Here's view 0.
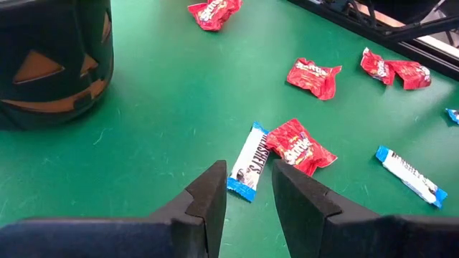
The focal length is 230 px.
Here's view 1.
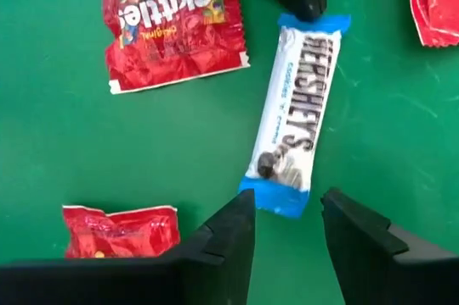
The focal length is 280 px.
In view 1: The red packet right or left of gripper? left
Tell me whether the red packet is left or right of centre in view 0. right
